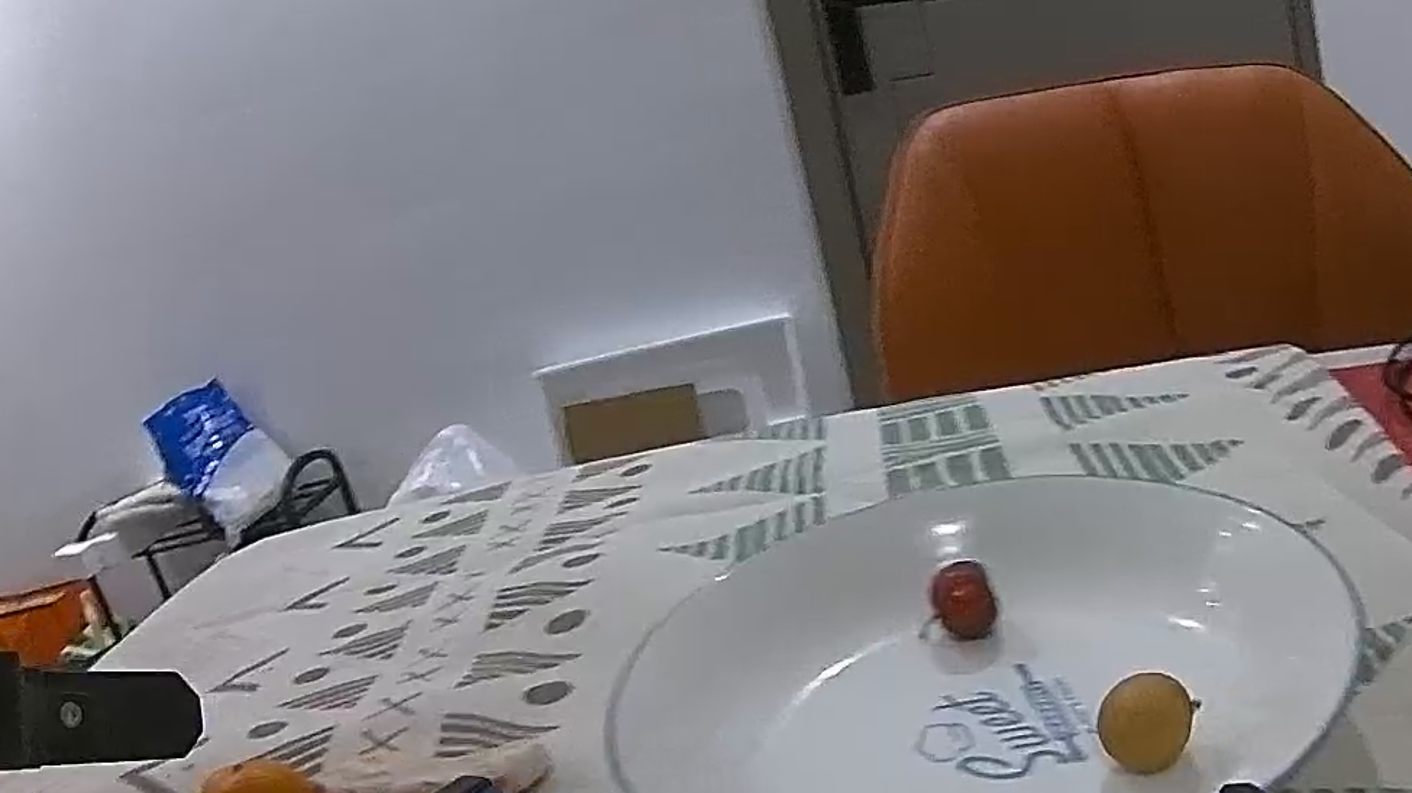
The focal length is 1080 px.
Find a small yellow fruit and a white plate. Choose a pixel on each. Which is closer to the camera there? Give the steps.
Small yellow fruit: at (1146, 714), depth ≈ 26.1 cm
White plate: at (831, 753), depth ≈ 31.0 cm
Comparison: 26.1 < 31.0
Closer: small yellow fruit
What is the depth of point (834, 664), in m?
0.351
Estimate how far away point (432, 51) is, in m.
1.634
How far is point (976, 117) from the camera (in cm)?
81.7
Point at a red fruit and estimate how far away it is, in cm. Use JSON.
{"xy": [960, 589], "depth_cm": 34.5}
